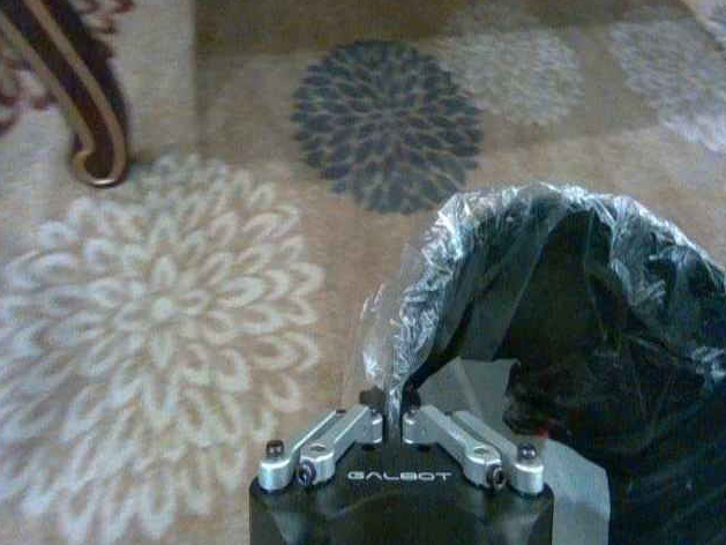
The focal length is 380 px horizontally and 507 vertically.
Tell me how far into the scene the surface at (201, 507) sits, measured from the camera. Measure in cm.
42.9 cm, roughly.
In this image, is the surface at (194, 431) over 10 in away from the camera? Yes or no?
yes
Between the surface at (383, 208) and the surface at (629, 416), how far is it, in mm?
Around 442 mm.
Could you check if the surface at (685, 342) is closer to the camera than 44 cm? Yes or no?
yes
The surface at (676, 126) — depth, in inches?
Roughly 31.1 in from the viewpoint.
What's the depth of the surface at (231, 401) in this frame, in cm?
I'd estimate 47.9 cm.
